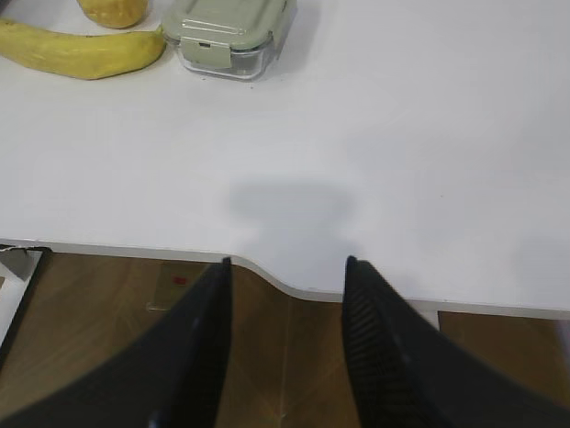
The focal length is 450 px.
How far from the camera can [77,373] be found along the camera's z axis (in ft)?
3.70

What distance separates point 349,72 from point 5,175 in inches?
12.86

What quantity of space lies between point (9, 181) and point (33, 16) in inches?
9.06

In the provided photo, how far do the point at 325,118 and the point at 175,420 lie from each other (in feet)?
1.23

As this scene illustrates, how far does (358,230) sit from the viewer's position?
35.6 cm

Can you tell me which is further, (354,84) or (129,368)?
(354,84)

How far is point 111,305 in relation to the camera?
121.4cm

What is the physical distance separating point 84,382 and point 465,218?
1.116 feet

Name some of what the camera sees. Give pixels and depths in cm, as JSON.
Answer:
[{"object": "banana", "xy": [81, 53], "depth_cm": 41.7}]

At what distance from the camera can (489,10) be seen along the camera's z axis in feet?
1.65

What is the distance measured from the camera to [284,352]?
1.15 m

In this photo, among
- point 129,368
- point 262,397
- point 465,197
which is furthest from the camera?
point 262,397

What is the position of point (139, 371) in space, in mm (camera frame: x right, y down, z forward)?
(-23, 25, 72)

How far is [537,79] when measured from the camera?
442 millimetres

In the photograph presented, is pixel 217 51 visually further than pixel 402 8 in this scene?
No

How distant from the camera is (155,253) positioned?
14.08 inches

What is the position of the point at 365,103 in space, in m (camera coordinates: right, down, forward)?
(0.077, -0.106, 0.427)

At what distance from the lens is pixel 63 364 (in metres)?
1.14
